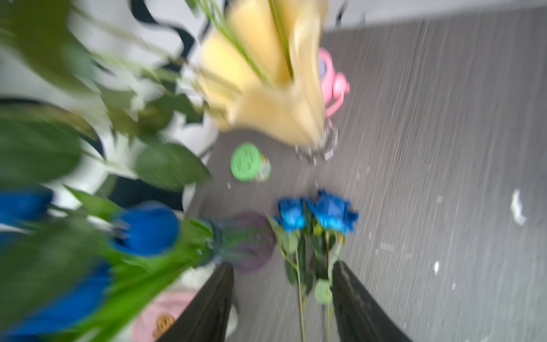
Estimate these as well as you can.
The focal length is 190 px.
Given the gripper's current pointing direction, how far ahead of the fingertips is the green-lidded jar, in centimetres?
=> ~26.8 centimeters
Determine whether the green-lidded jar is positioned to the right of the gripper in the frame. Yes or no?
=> No
